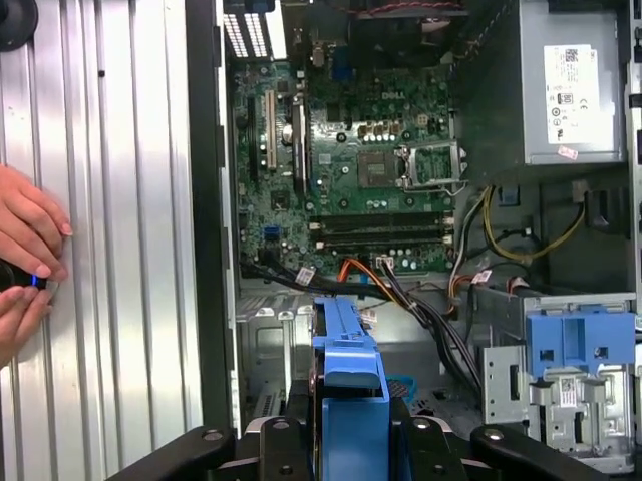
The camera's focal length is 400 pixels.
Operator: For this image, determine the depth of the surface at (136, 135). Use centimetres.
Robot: Approx. 46.6 centimetres
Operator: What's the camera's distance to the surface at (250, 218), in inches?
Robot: Approx. 17.7 inches
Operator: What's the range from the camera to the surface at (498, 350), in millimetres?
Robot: Approx. 310 millimetres
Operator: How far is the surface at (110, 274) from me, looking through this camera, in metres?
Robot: Approx. 0.467 metres
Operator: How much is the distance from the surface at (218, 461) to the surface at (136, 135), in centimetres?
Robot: Approx. 45.0 centimetres
